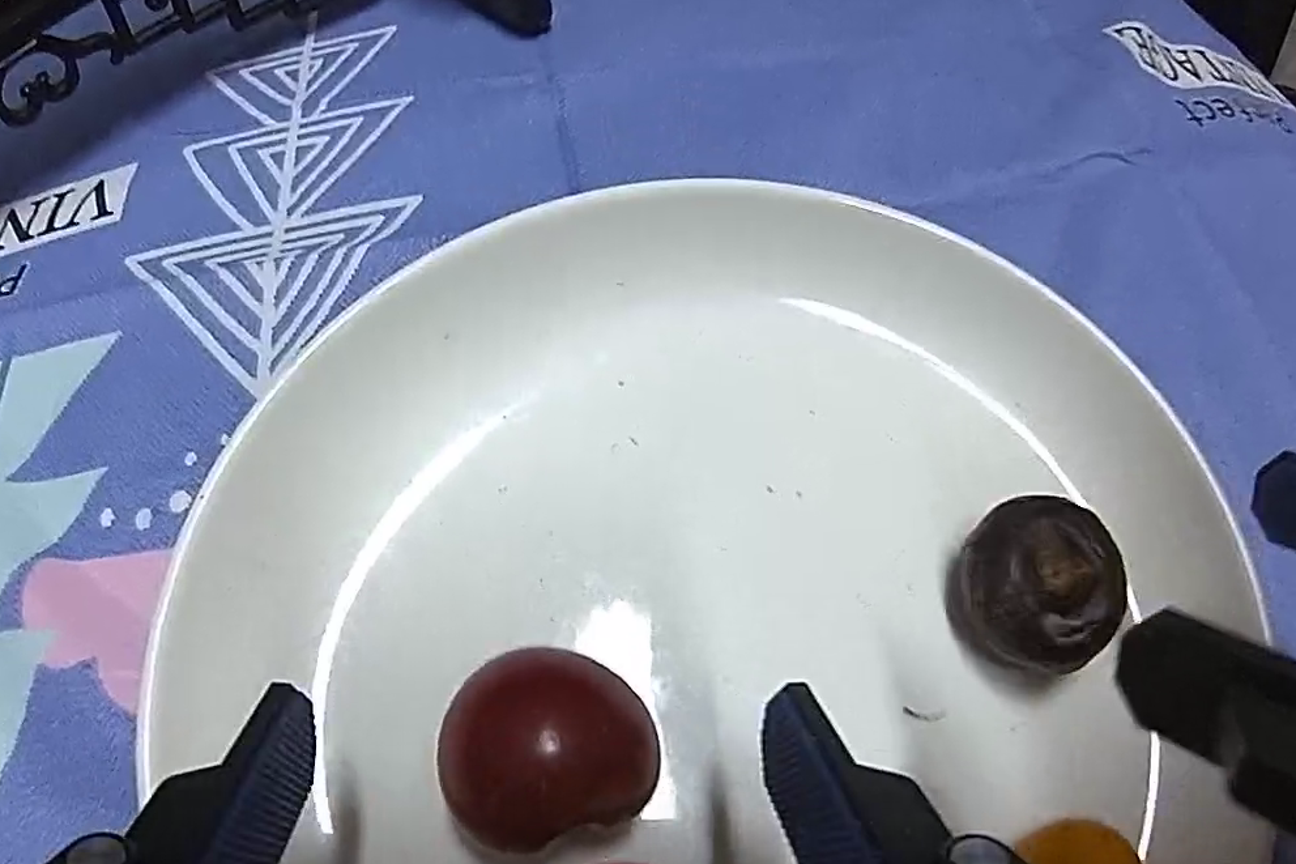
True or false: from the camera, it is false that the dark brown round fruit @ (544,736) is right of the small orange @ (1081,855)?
true

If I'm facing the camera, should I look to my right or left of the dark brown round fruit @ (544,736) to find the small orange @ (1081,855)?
left

